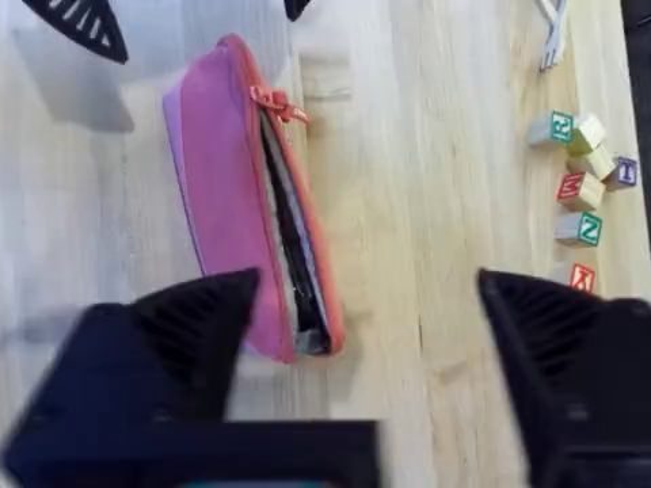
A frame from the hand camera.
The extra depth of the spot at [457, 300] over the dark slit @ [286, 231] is 0.142 meters.
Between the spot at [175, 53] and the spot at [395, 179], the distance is 0.206 meters.
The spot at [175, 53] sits 0.387 meters from the camera.
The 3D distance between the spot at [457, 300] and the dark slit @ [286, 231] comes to 0.214 meters.
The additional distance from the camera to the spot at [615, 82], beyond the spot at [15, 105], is 0.202 meters.
